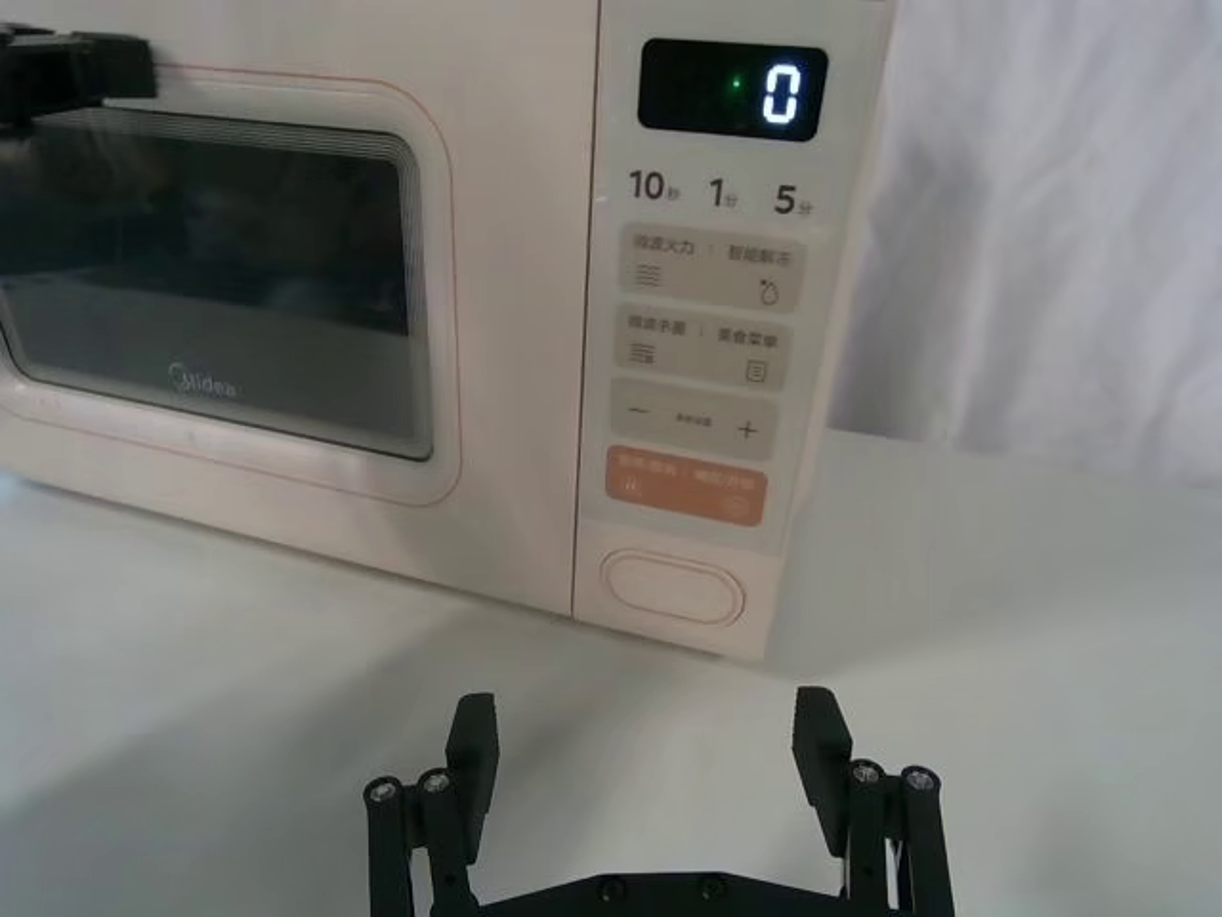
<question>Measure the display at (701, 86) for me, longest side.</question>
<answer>~2.1 inches</answer>
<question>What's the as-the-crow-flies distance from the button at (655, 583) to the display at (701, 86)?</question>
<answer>~7.0 inches</answer>
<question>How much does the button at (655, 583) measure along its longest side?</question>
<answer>~2.2 inches</answer>
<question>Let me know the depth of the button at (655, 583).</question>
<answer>~11.8 inches</answer>
